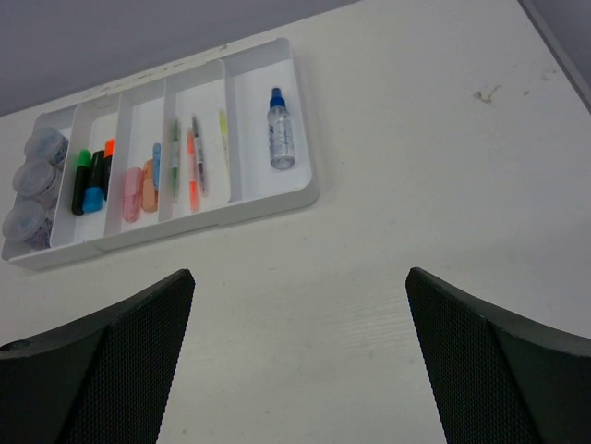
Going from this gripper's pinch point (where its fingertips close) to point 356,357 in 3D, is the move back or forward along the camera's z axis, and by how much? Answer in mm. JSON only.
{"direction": "forward", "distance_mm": 219}

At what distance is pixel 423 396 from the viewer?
33.9cm

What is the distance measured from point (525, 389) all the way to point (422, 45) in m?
0.545

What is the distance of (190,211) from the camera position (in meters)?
0.488

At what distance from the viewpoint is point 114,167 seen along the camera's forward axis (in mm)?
531

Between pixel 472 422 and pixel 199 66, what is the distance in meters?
0.592

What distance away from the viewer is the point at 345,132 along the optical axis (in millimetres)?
484

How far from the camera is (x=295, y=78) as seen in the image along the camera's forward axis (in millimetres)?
501

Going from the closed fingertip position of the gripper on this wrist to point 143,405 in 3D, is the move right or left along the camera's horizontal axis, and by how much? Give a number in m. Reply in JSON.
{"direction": "left", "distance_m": 0.045}

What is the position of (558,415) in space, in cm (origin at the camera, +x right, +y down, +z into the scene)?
(4.5, 3.3, 6.3)

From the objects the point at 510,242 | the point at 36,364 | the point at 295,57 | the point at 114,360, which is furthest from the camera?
the point at 295,57

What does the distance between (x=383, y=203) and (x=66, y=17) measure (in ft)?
1.907

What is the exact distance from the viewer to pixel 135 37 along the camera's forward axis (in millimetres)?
617

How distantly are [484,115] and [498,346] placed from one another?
439 mm

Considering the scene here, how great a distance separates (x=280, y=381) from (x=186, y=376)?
0.110 metres

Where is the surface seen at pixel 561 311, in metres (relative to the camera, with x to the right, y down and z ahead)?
(0.246, 0.079, 0.340)

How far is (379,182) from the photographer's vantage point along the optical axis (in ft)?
1.454

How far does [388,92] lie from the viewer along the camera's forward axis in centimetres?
49.5

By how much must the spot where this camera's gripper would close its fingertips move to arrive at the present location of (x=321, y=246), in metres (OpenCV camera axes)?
(0.024, 0.004, 0.277)

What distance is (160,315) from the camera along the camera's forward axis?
0.118 m

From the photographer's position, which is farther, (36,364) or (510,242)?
(510,242)

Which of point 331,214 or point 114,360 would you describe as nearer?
point 114,360

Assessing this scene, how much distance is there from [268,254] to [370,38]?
364 mm

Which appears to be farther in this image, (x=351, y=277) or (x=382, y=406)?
(x=351, y=277)

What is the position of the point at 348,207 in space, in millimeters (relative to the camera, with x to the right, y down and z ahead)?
(55, -24, 439)

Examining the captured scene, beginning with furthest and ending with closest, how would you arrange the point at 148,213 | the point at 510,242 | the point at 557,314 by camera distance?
the point at 148,213
the point at 510,242
the point at 557,314

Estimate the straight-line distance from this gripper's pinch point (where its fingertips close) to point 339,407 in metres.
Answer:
0.260
